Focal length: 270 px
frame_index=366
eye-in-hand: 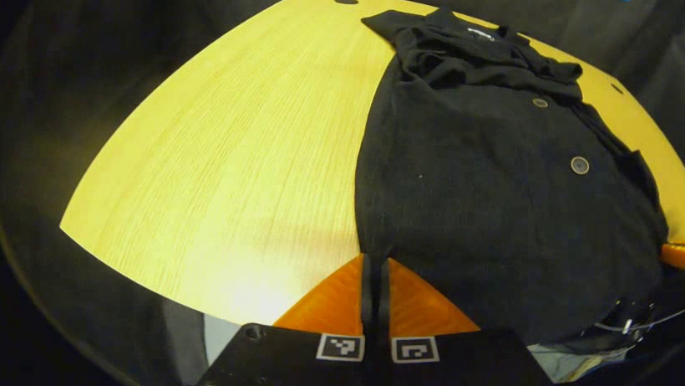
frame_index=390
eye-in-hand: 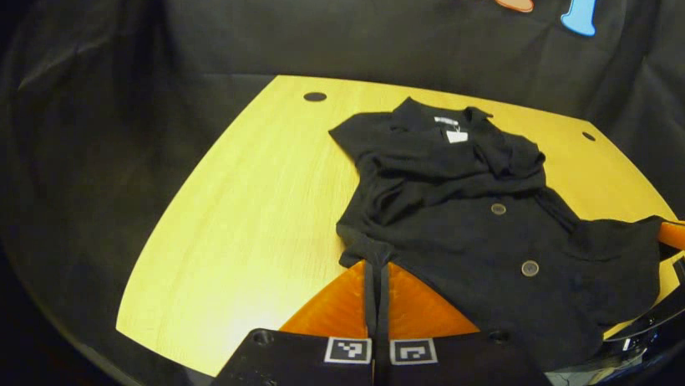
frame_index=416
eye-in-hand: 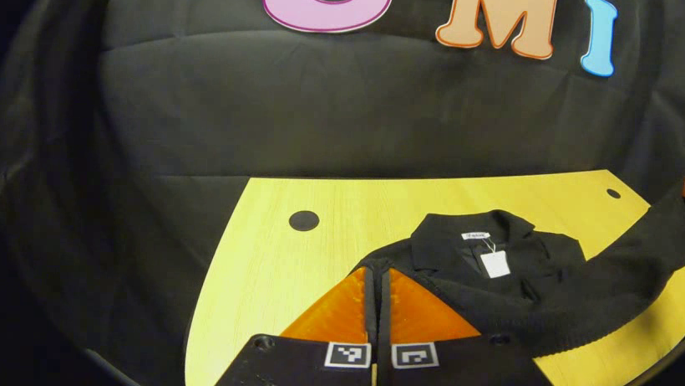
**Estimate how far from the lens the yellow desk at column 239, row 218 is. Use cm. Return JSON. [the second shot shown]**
{"result_cm": 31}

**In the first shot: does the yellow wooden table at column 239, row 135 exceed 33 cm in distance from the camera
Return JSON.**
{"result": false}

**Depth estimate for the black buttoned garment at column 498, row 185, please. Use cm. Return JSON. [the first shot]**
{"result_cm": 18}

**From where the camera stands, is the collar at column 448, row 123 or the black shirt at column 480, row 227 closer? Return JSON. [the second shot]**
{"result": "black shirt"}

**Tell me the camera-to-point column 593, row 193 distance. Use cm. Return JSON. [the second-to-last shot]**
{"result_cm": 36}

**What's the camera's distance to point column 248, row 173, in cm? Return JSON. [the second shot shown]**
{"result_cm": 37}

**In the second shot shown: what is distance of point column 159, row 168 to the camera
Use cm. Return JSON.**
{"result_cm": 68}

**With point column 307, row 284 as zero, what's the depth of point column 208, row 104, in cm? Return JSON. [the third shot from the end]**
{"result_cm": 7}

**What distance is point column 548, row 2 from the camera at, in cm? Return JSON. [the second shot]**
{"result_cm": 39}

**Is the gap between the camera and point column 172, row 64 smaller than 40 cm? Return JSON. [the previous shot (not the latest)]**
{"result": false}

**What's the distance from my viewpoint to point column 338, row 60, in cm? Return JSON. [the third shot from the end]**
{"result_cm": 27}

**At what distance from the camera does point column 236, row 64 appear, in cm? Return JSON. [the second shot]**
{"result_cm": 68}

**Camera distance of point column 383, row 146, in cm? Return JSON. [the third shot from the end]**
{"result_cm": 20}

